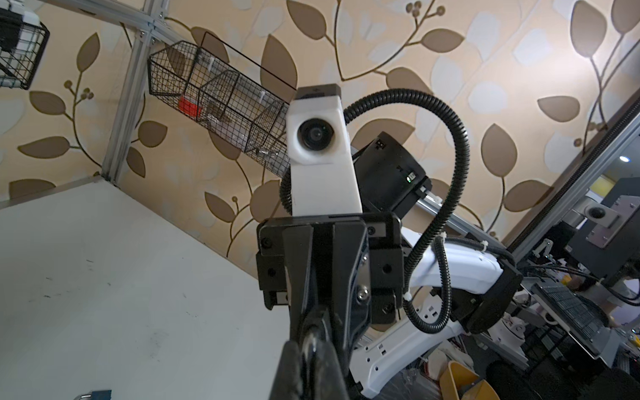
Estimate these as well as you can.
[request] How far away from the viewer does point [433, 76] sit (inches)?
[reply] 25.1 inches
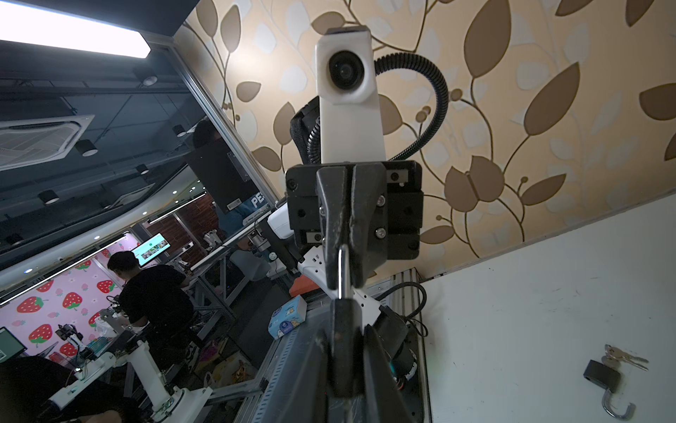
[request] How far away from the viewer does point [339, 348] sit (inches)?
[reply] 3.2 inches
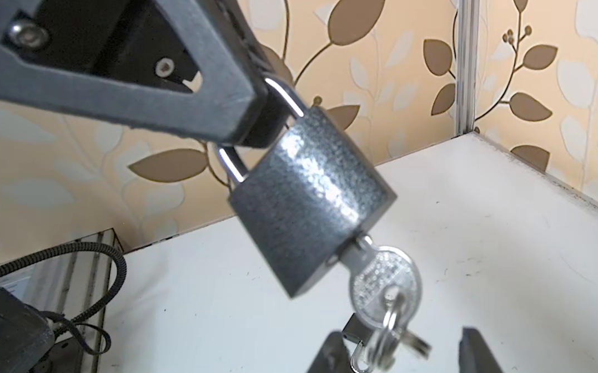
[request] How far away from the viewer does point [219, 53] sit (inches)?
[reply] 3.8 inches
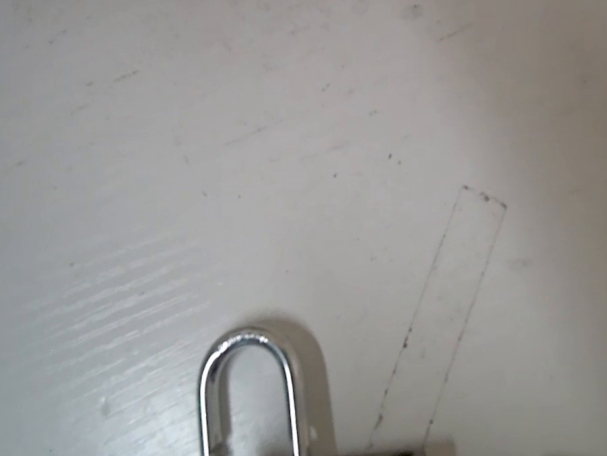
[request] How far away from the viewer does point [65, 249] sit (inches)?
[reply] 5.0 inches
